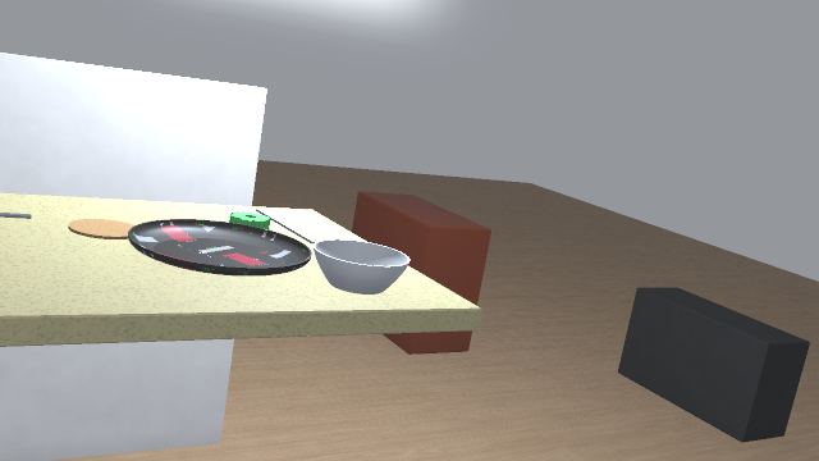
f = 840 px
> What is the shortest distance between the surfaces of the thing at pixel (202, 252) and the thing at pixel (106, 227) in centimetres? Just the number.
1.3
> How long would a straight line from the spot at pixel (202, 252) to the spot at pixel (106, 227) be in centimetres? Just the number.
14.5
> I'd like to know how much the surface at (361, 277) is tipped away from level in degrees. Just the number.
61
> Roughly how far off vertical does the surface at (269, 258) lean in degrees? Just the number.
89
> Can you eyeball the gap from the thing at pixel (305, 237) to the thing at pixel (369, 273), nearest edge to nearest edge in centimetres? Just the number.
14.0
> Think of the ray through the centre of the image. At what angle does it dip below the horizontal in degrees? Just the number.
12
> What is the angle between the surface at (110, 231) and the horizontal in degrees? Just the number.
1
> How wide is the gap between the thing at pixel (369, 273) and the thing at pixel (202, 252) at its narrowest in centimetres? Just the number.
1.3
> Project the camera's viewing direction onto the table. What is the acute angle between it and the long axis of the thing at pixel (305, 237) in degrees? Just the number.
36
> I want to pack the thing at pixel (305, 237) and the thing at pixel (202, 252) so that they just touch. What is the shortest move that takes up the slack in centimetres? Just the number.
6.8
